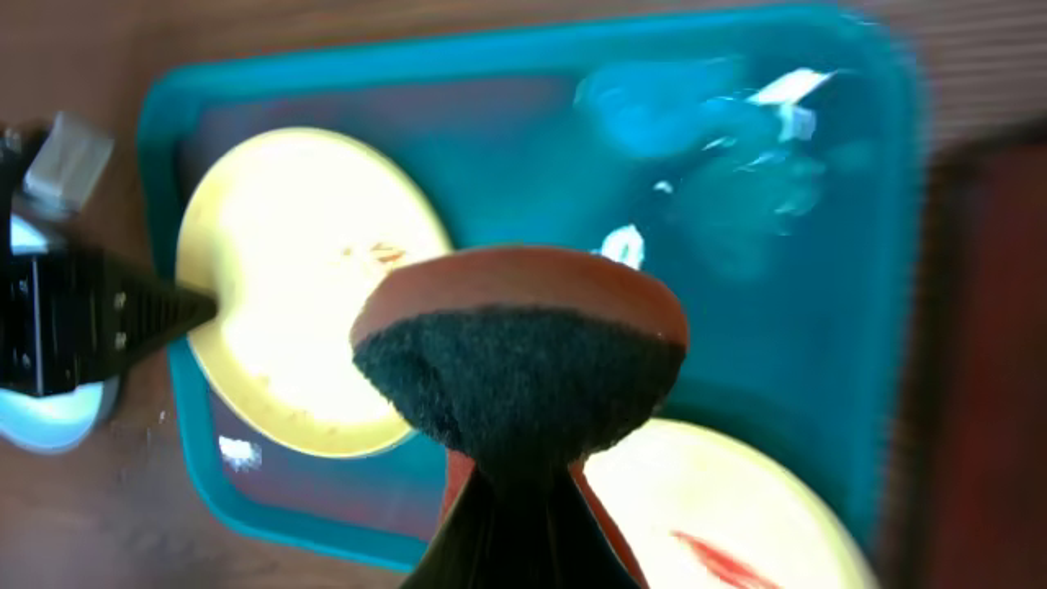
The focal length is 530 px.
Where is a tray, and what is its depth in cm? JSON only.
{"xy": [455, 100], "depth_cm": 27.0}
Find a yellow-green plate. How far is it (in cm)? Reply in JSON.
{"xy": [311, 215], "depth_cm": 31.0}
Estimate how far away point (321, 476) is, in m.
0.350
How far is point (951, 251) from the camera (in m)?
0.212
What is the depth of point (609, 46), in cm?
24.0
